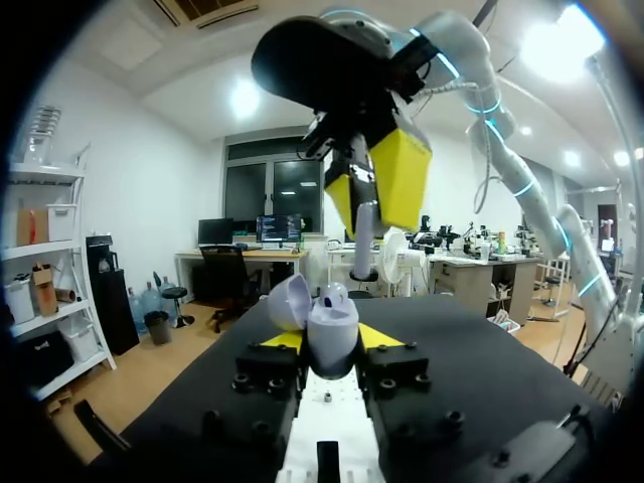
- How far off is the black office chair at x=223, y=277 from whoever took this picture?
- 1.78 m
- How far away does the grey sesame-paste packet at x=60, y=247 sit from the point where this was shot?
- Can't see any grey sesame-paste packet
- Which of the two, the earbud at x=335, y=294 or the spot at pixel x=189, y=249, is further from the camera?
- The spot at pixel x=189, y=249
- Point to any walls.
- x=152, y=192
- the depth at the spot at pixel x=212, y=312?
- 2.16 m
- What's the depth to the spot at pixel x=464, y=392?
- 0.21 m
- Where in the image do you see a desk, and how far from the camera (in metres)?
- x=253, y=255, 2.11 m
